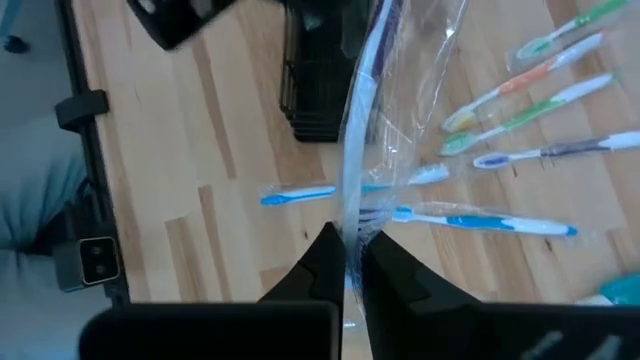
Checking point (19,92) against point (277,236), the one with less depth is point (277,236).
The depth of point (42,107) is 1.32 m.
Looking through the camera, point (209,291) is about 0.33 m away.
